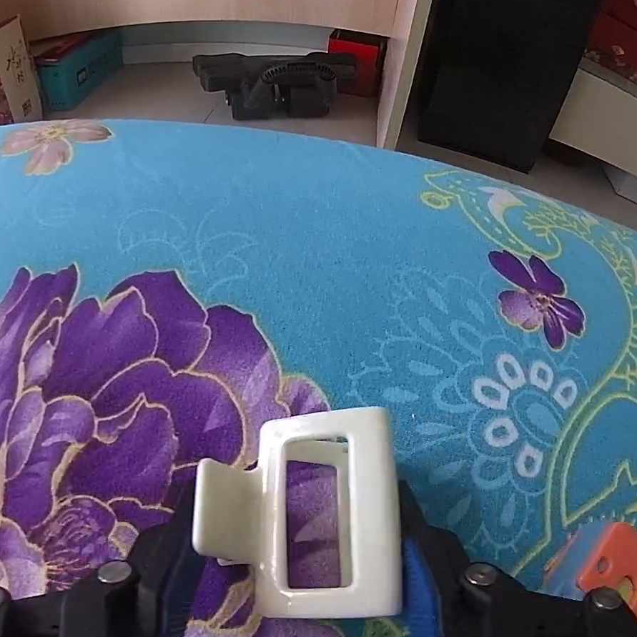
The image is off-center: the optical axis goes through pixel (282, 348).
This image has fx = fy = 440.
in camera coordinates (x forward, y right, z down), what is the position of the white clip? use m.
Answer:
(0.106, -0.014, 0.033)
